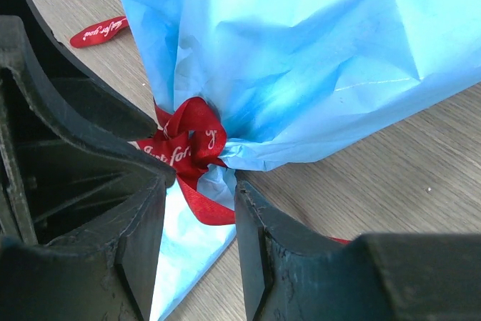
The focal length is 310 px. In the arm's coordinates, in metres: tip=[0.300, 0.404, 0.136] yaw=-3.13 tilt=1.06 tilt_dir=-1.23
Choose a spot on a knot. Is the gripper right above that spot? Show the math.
Knot: pixel (186, 145)
Going straight down, the gripper lands at: (273, 183)
Error right in the picture ≈ -0.032 m
Error up in the picture ≈ 0.024 m
Picture right, in the arm's axes = (cos(yaw), sin(yaw)) = (cos(-3.13), sin(-3.13)) = (-1.000, -0.012)
Picture up, in the arm's axes = (-sin(yaw), cos(yaw)) = (0.012, -1.000)
Move = error right * picture right + error up * picture up = -0.032 * (-1.000, -0.012) + 0.024 * (0.012, -1.000) = (0.032, -0.024) m
Target = tip + move = (0.300, 0.404) + (0.032, -0.024) = (0.332, 0.380) m
Length of the move = sqrt(0.032^2 + (-0.024)^2) = 0.040 m
Lined up (within 0.02 m)? 0.040 >= 0.02, so no
